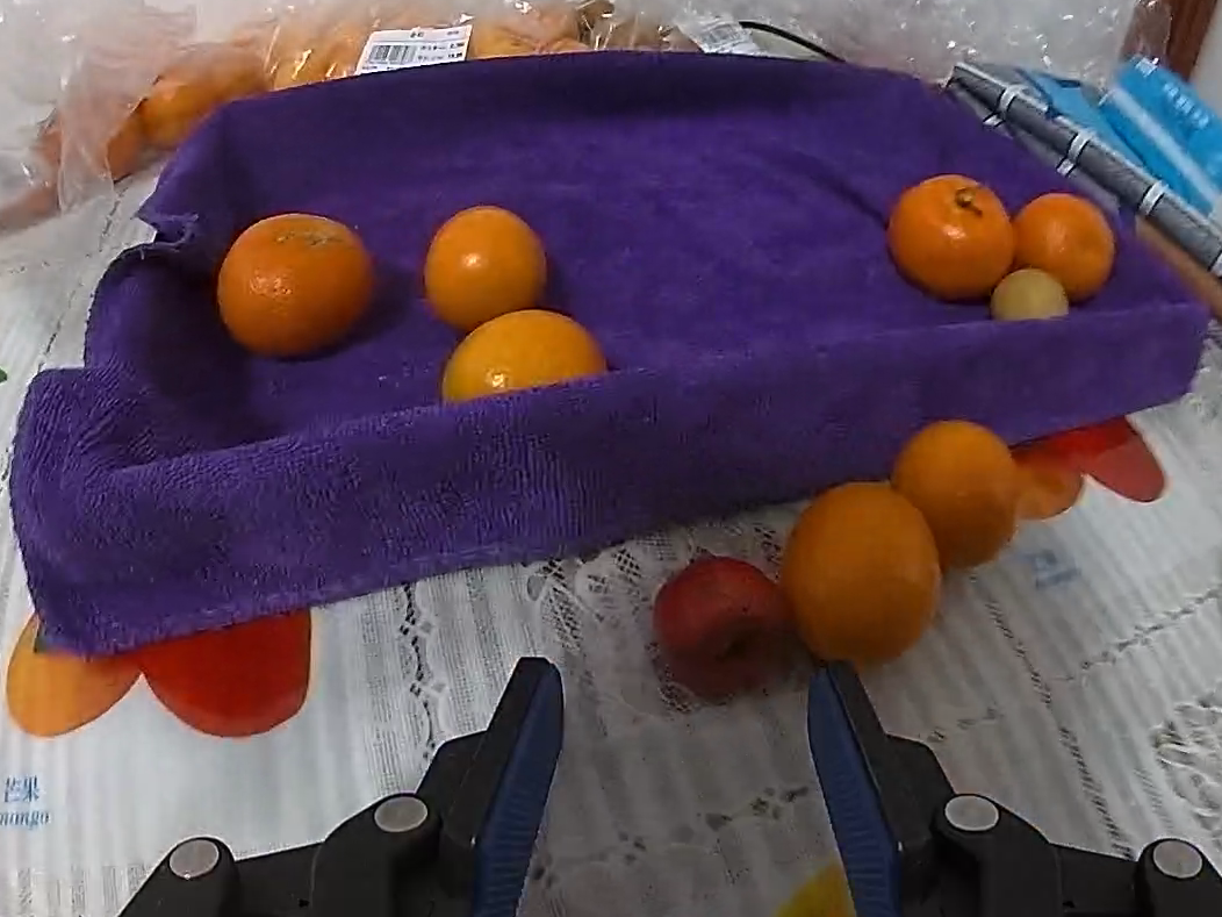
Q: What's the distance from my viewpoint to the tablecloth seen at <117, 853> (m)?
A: around 0.089 m
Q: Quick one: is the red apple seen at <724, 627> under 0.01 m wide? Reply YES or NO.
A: NO
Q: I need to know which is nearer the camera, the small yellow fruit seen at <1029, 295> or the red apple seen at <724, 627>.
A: the red apple
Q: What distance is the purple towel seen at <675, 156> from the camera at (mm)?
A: around 267 mm
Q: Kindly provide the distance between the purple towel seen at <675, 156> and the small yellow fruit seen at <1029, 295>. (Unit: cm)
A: around 15.0 cm
